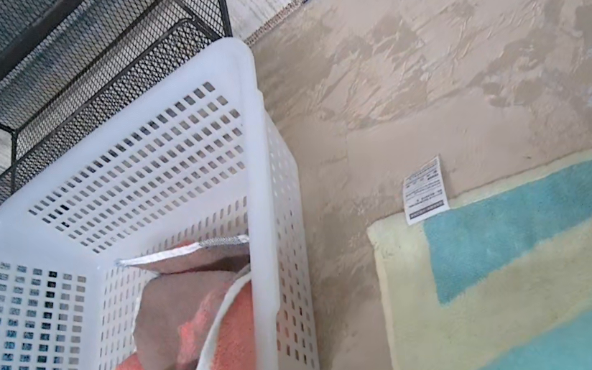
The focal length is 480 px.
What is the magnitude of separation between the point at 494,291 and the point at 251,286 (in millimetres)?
147

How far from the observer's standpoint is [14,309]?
481 millimetres

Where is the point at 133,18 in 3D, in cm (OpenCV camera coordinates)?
(-15.8, -15.0, 52.7)

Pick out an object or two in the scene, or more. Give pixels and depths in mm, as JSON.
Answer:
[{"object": "white basket", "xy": [248, 84], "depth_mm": 329}]

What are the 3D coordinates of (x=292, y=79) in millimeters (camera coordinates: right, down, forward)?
(-1, -90, 477)

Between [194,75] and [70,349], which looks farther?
[70,349]

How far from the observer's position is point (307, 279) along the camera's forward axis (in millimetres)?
349

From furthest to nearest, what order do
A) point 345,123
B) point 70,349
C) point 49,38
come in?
point 49,38
point 70,349
point 345,123

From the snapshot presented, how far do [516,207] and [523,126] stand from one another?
0.054m

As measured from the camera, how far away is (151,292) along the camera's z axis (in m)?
0.406

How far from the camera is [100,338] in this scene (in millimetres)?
501

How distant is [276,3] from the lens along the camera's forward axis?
53.9 cm

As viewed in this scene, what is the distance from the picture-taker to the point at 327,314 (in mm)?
350

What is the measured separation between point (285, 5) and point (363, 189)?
0.252m

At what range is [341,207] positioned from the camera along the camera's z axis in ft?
1.246

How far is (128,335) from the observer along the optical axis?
1.558ft

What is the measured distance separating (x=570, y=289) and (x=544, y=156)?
3.26 inches

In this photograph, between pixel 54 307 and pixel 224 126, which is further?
pixel 54 307
